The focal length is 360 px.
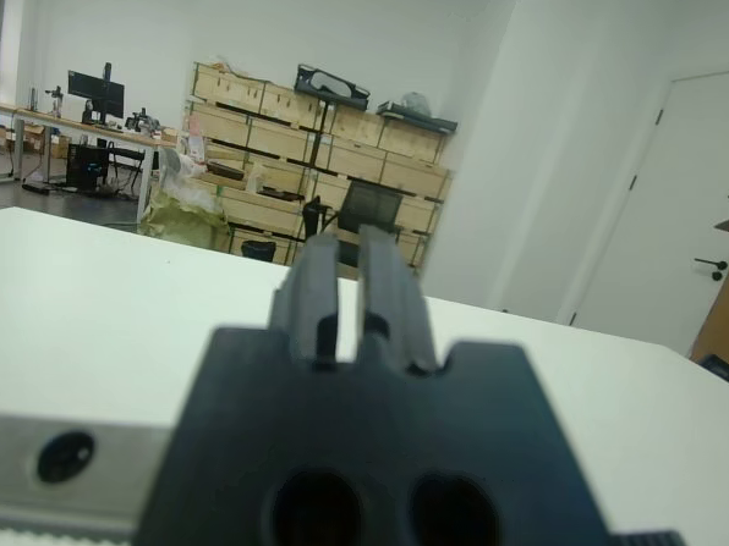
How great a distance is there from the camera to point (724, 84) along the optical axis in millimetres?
1993

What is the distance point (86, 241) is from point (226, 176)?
2.499m

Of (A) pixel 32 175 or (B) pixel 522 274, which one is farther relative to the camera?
(A) pixel 32 175

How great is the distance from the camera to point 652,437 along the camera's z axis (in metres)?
0.435

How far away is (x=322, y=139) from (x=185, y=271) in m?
2.646

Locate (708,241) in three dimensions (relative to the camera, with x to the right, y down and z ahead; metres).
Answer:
(1.763, -0.163, 1.885)

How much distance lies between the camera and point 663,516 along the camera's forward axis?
12.09 inches

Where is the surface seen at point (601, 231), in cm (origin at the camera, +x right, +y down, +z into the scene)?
(171.5, -30.3, 268.9)

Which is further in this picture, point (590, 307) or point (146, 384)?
point (590, 307)

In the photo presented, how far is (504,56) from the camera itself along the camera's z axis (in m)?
2.524

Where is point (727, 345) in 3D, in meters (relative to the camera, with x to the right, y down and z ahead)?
(1.383, 0.276, 1.399)

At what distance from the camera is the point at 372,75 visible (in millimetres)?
3196

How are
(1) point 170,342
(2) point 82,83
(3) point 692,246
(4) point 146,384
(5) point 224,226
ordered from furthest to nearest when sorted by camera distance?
(2) point 82,83 > (5) point 224,226 > (3) point 692,246 > (1) point 170,342 > (4) point 146,384

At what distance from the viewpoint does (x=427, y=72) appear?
3.218 m

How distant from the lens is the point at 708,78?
210.8 cm

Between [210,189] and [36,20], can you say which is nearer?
[210,189]

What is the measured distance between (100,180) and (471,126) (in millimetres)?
3527

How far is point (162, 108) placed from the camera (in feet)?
11.100

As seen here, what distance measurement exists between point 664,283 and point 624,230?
512 mm

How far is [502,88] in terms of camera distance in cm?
258.3

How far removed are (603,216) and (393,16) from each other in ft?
7.814

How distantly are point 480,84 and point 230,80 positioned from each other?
191.1 cm

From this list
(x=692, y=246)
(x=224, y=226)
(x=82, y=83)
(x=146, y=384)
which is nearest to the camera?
(x=146, y=384)
